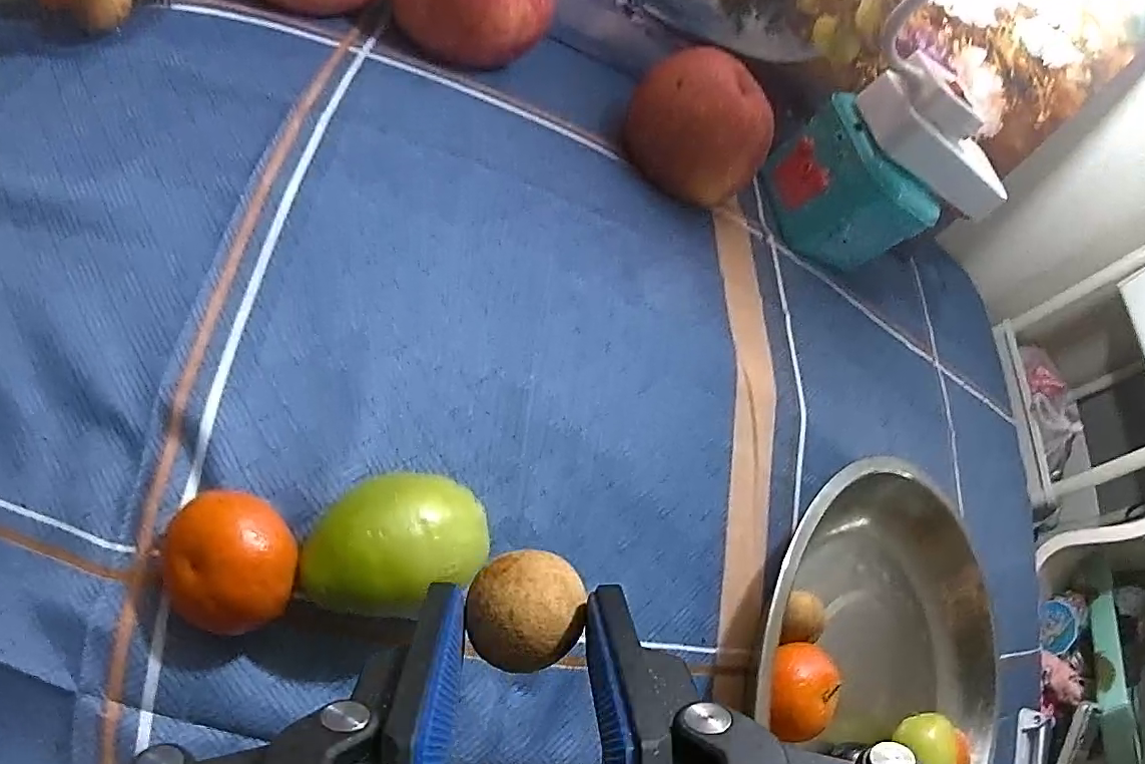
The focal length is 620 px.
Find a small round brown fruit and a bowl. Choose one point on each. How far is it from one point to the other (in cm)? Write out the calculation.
Small round brown fruit: pixel (525, 611), depth ≈ 11.6 cm
Bowl: pixel (889, 523), depth ≈ 27.7 cm
Gap across the image ≈ 19.3 cm
Depth gap = 27.7 - 11.6 = 16.1 cm
Total distance = √(gap across the image² + depth gap²) = √(19.3² + 16.1²) = 25.1 cm
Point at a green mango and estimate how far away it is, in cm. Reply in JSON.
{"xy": [398, 542], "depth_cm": 14.4}
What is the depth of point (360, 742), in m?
0.073
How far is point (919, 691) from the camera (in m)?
0.270
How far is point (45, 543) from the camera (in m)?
0.130
